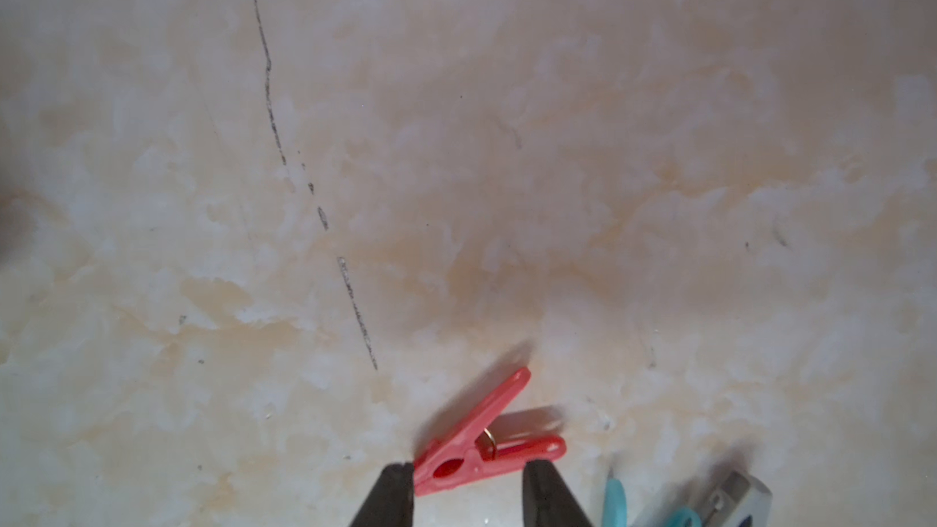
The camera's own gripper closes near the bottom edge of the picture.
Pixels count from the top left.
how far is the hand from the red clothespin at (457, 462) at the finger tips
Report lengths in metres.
About 0.049m

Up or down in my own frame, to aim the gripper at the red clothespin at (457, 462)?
Down

